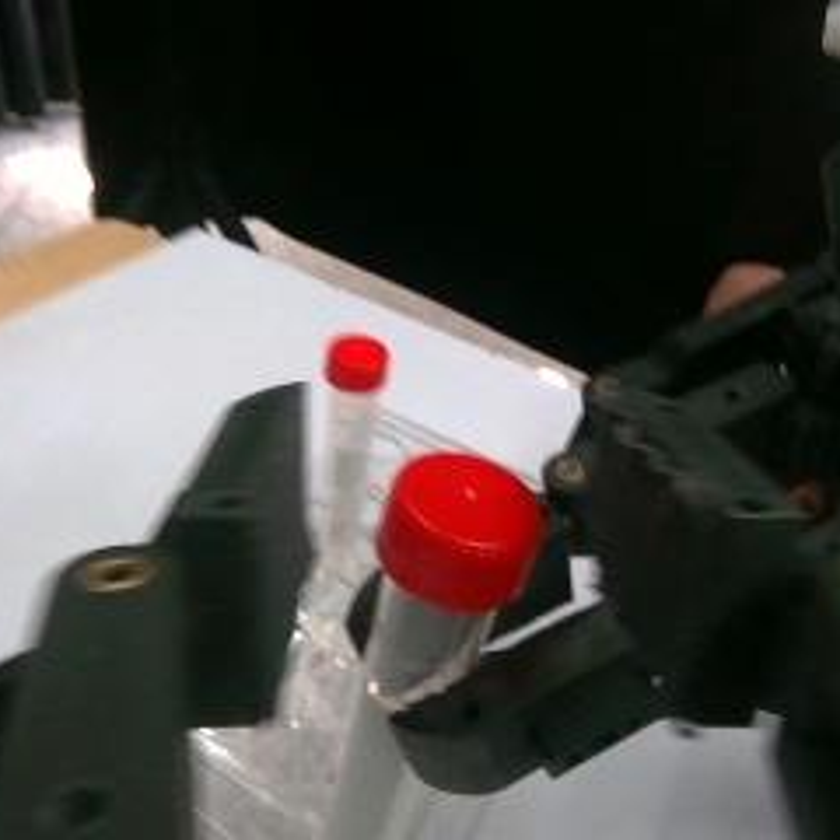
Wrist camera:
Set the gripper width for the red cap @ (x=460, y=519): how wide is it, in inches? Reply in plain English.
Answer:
The red cap @ (x=460, y=519) measures 0.8 inches across.
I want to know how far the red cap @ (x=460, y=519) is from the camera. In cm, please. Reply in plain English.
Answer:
In this image, the depth of the red cap @ (x=460, y=519) is roughly 9.7 centimetres.
